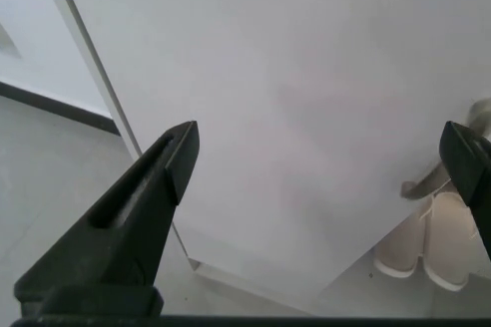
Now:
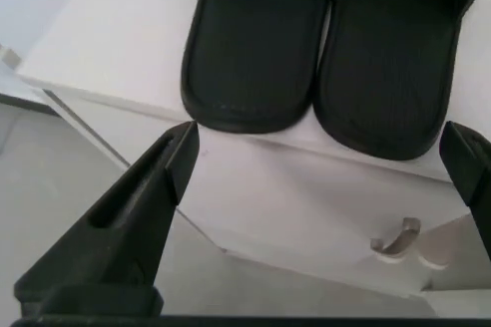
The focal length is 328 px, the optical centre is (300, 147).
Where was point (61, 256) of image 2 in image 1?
on the gripper
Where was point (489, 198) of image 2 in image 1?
on the gripper
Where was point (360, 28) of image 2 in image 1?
out of view
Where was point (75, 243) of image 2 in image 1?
on the gripper
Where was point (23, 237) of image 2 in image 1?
out of view
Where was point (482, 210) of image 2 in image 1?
on the gripper
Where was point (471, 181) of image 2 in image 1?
on the gripper
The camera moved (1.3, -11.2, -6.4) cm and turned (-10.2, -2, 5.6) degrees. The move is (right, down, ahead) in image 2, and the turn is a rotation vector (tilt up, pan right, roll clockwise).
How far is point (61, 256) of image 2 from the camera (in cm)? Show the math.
Same point in image 1: it moves with the camera, so can't triangulate
Estimated depth ~ 6.6 cm
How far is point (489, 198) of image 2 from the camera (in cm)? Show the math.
Same point in image 1: it moves with the camera, so can't triangulate
Estimated depth ~ 9.7 cm
